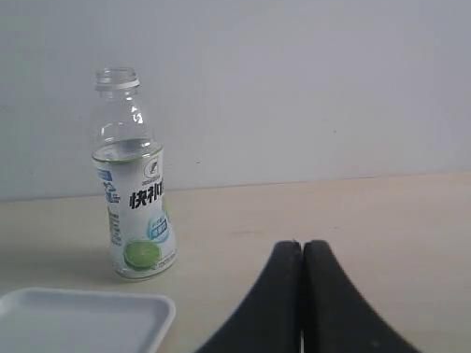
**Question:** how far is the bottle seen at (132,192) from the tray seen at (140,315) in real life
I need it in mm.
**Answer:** roughly 122 millimeters

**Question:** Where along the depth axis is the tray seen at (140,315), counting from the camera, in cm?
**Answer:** That's 46.0 centimeters.

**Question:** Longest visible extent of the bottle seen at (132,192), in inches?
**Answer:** Around 9.0 inches long.

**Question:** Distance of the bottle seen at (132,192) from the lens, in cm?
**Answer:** 47.7 centimeters.

